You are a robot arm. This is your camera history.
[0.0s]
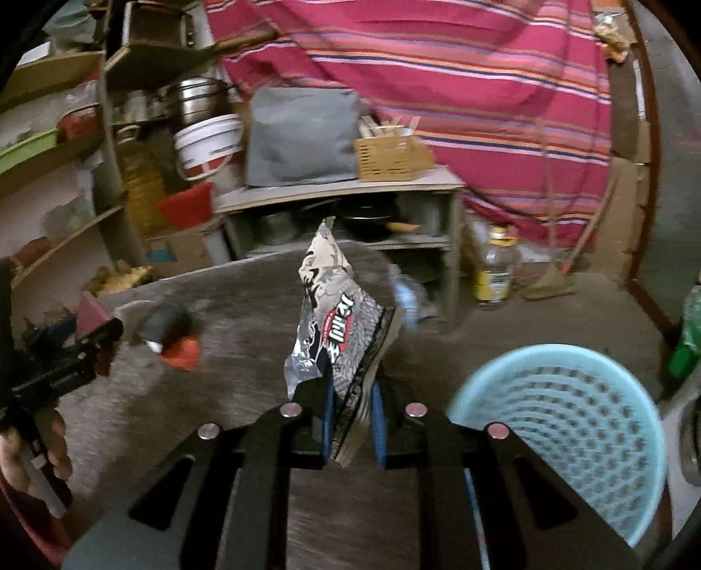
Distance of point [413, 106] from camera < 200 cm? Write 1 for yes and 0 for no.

1

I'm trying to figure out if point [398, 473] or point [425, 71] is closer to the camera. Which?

point [398, 473]

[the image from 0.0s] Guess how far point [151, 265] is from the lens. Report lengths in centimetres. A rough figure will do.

82

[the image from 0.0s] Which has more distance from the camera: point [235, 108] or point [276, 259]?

point [235, 108]

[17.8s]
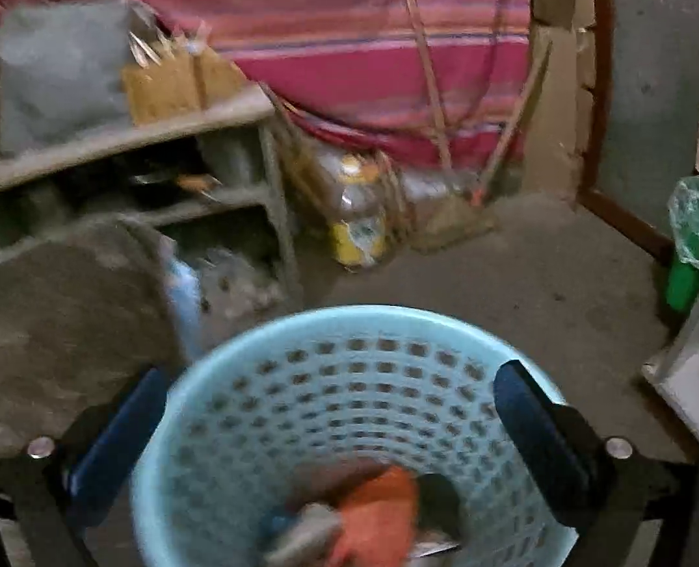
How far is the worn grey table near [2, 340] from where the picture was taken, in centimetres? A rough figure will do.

28

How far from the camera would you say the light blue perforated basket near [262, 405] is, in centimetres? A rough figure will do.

30

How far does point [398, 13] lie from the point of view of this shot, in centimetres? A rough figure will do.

101

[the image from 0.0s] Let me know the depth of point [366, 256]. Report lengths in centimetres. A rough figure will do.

46

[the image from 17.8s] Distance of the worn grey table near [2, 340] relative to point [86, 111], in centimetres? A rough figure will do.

62

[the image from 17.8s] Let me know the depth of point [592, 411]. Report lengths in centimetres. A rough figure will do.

73

